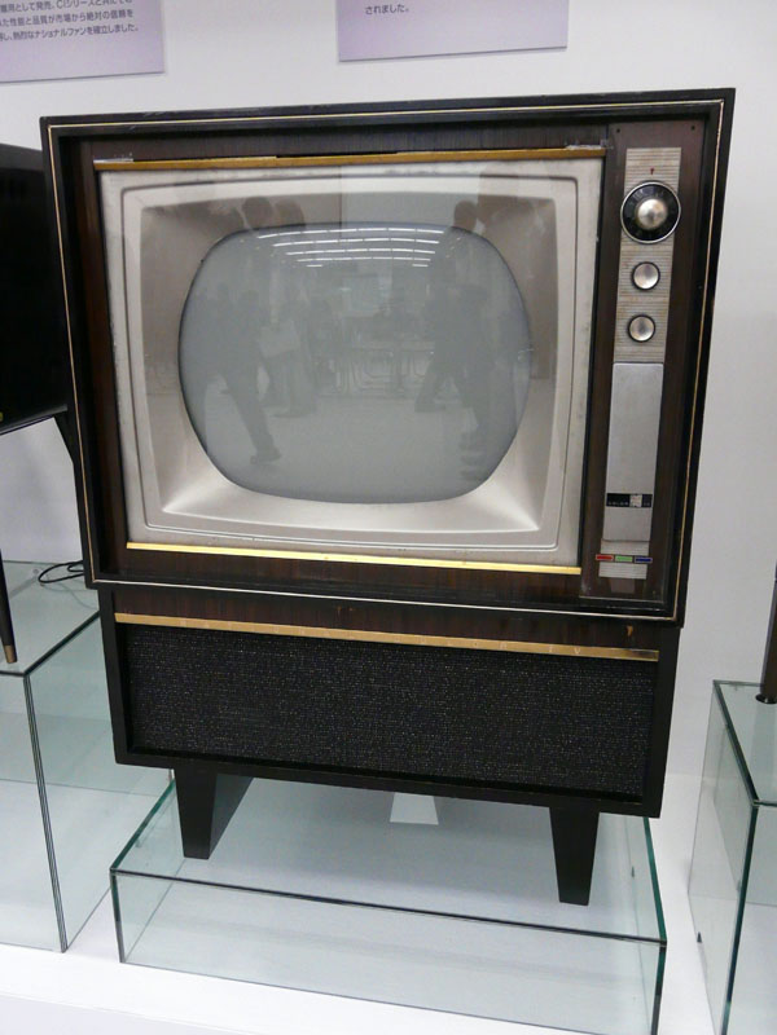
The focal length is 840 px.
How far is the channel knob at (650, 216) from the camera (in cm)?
94.7
